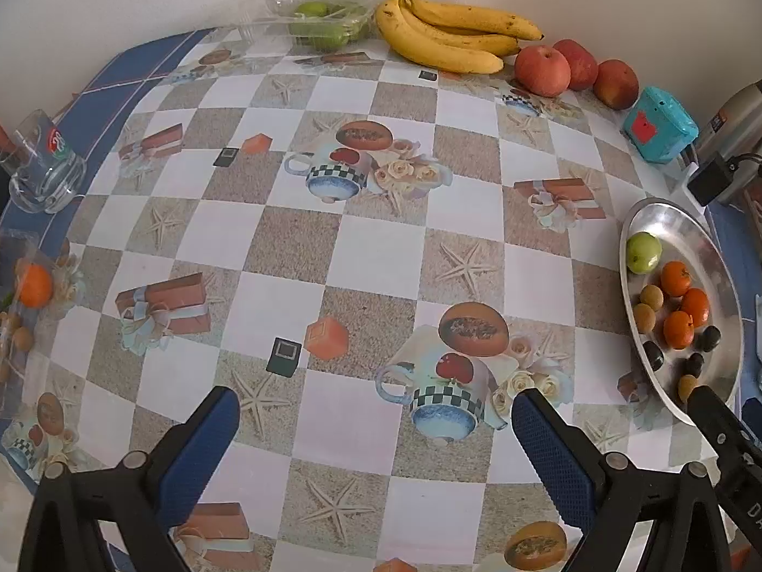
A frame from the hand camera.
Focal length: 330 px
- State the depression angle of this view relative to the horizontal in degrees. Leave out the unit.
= 69
